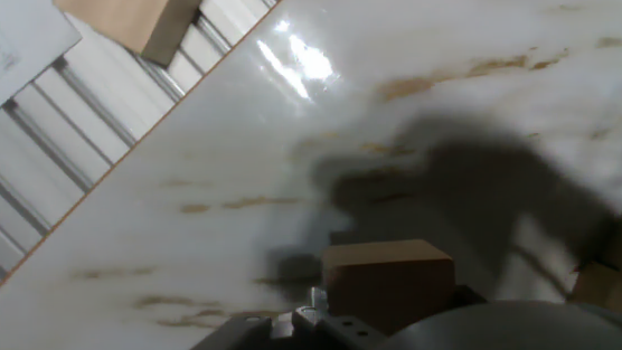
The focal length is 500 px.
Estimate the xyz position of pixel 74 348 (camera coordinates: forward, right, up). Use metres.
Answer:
(0.370, -0.174, -0.127)

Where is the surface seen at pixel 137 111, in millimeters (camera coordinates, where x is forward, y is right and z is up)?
(352, -121, 44)

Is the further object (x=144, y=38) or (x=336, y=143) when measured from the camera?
(x=336, y=143)

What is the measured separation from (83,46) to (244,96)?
11.5cm

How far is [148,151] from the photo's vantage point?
0.354m

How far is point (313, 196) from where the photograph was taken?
1.174 feet

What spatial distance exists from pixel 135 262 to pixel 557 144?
30.9cm

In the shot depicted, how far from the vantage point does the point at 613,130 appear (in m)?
0.354

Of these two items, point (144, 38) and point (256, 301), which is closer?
point (144, 38)

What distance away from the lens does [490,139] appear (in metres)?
0.354

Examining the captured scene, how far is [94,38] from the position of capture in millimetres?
346

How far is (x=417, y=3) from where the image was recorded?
0.343 m

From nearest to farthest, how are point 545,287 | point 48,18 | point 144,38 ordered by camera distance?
point 144,38 < point 48,18 < point 545,287

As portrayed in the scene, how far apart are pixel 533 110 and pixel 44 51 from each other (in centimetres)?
33.7

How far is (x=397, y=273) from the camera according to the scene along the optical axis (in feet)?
0.590

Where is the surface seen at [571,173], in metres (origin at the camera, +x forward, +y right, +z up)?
(0.358, 0.182, 0.001)

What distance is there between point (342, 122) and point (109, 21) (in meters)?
0.159

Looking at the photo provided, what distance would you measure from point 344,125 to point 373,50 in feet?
0.178

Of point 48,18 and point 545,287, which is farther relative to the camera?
point 545,287

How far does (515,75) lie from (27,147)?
1.122 feet

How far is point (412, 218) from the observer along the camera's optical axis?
0.360 m

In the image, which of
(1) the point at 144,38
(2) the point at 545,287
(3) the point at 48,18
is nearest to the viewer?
(1) the point at 144,38

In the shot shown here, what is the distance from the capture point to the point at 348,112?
1.152ft
